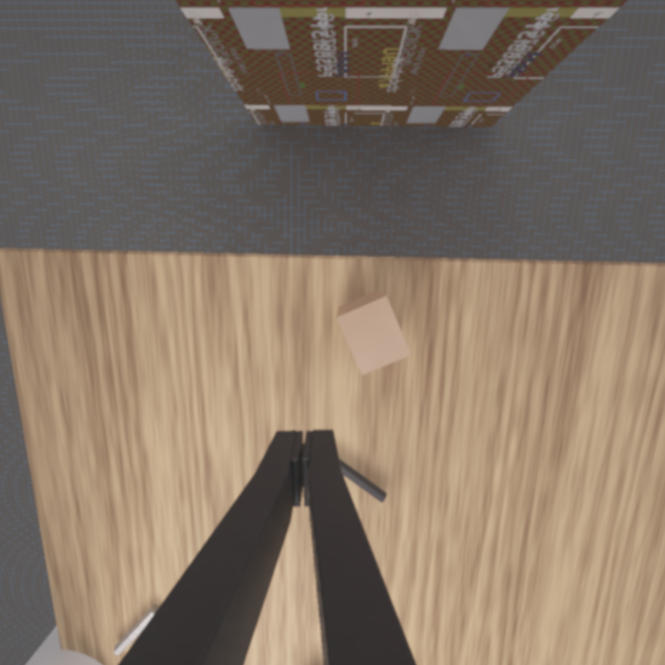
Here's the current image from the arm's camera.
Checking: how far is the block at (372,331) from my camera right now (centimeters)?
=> 19.3 cm
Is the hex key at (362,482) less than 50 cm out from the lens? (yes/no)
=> yes
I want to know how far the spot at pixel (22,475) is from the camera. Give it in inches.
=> 47.0 in
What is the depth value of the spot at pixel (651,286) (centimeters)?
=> 22.6 cm
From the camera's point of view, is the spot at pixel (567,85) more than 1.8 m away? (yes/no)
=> no
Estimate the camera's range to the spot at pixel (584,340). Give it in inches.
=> 9.2 in
